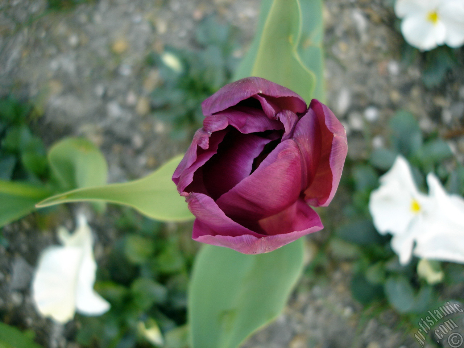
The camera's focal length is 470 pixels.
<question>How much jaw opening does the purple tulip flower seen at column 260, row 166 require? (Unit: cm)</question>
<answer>It measures about 5.7 cm.</answer>
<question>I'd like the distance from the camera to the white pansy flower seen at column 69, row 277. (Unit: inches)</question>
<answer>Depth: 9.1 in.</answer>
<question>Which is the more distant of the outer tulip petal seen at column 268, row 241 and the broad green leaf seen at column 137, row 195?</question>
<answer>The broad green leaf is the farther one.</answer>
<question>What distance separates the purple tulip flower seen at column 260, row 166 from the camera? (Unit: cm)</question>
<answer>Roughly 14.8 cm from the viewpoint.</answer>
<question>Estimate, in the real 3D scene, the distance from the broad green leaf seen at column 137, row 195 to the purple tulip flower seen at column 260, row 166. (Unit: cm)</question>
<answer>Somewhere around 5.8 cm.</answer>
